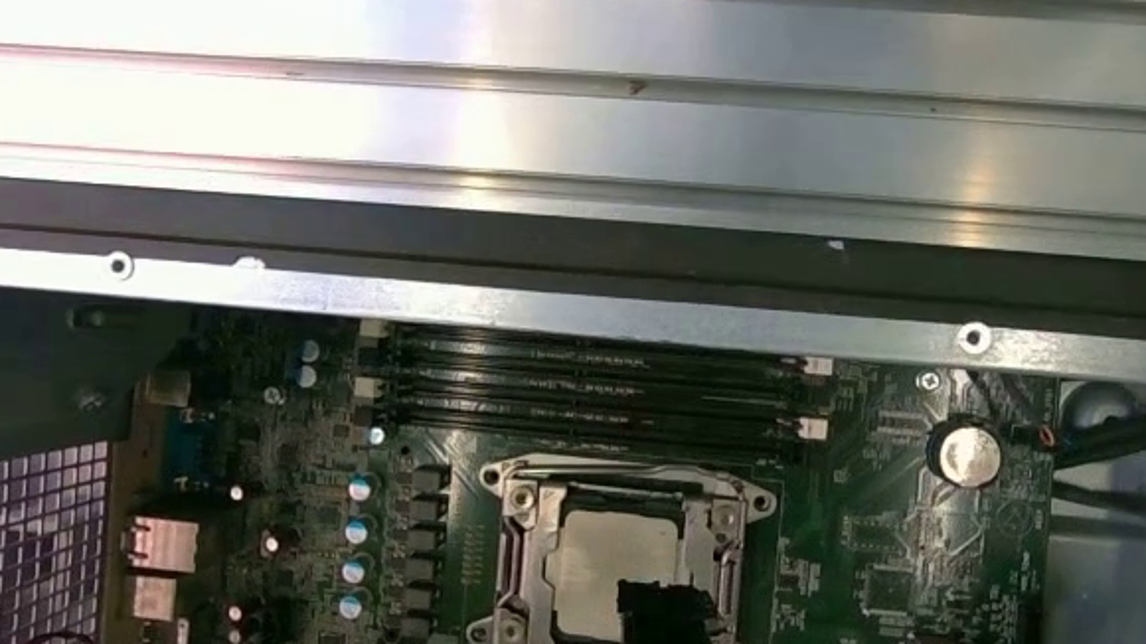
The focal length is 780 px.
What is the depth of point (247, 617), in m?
0.28
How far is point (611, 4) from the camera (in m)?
0.30
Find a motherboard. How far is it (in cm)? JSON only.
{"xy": [392, 508], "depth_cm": 28.1}
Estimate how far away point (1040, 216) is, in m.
0.29
